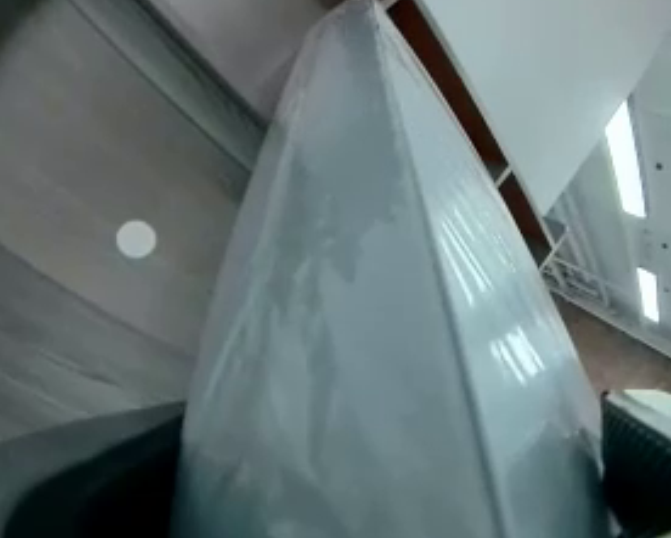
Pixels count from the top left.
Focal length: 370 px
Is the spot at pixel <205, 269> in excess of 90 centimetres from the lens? no
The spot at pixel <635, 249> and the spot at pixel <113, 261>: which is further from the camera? the spot at pixel <635, 249>
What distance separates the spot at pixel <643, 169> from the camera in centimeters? ~164 centimetres
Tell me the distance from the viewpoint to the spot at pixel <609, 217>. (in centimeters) ~290 centimetres
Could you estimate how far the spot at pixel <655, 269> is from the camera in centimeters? ~289 centimetres
